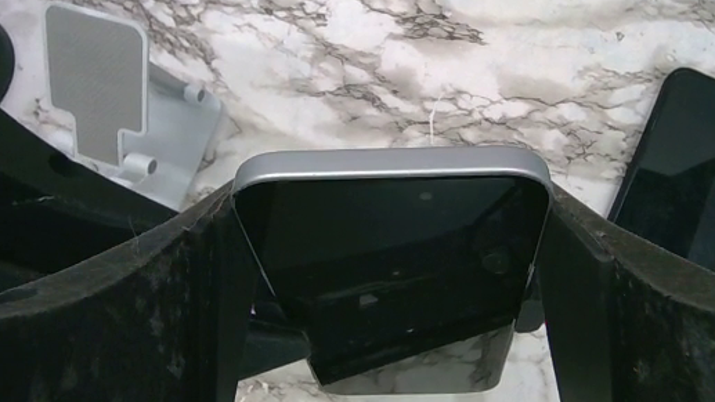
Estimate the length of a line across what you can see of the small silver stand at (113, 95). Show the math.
True span ~ 11.3 cm
Edges: (46, 62), (208, 143)
Span in the image = sqrt((208 - 46)**2 + (143 - 62)**2) = 181 px
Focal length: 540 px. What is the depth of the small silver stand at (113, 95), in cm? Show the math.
Distance from the camera = focal length * true span / span in the image = 540 * 11.3 / 181 = 33.7 cm
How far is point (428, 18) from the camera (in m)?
0.420
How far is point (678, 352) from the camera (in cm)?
6.3
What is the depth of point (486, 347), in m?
0.170
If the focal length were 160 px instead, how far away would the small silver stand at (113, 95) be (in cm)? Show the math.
Distance from the camera = focal length * true span / span in the image = 160 * 11.3 / 181 = 10.0 cm
